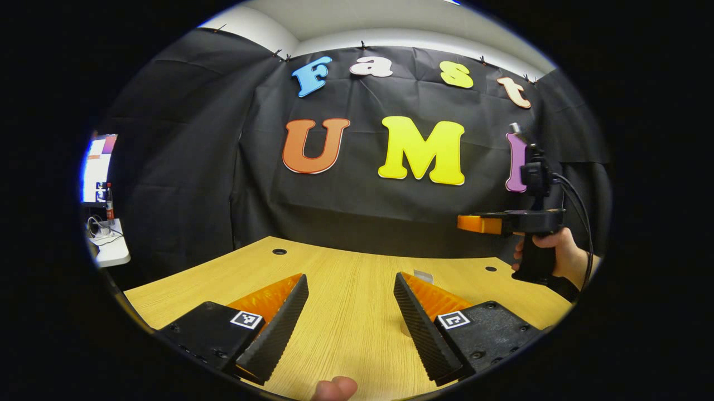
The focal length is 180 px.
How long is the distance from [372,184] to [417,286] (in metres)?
0.58

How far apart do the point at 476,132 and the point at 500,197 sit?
33.6 centimetres

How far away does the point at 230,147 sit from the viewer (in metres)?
0.62

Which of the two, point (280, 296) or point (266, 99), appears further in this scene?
point (266, 99)

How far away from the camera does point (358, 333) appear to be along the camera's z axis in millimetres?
233

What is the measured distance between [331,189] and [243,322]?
0.65 meters

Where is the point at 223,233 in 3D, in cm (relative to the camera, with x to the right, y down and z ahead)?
(-59.3, 14.8, 63.7)

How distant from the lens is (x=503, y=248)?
22.52 inches

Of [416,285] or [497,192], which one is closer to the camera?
[416,285]

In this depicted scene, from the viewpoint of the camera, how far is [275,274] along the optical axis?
0.40 metres

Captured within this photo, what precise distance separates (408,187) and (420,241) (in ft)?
0.82

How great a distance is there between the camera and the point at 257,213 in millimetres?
734

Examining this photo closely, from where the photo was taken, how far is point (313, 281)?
406 mm

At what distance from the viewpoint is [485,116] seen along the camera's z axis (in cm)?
56.4

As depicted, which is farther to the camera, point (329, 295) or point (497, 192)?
point (497, 192)

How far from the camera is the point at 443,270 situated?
504 mm

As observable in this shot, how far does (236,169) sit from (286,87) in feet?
1.81

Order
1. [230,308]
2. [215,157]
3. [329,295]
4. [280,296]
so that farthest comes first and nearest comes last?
[215,157]
[329,295]
[280,296]
[230,308]

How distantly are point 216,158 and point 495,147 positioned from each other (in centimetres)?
119.6

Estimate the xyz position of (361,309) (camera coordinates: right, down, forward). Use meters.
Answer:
(0.013, 0.246, 0.309)

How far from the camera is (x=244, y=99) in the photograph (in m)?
0.59

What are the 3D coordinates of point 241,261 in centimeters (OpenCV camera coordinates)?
(-33.4, 19.0, 42.3)

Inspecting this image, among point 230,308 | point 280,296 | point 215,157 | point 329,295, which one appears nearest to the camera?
point 230,308
